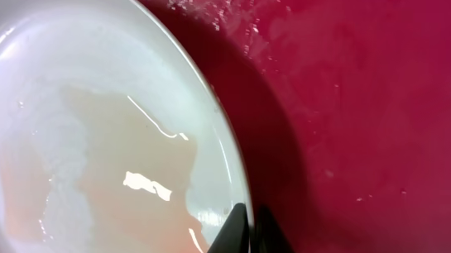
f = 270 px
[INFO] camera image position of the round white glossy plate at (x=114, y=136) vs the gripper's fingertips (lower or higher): higher
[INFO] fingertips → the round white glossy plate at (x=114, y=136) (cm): 7
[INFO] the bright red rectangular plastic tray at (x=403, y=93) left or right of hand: right
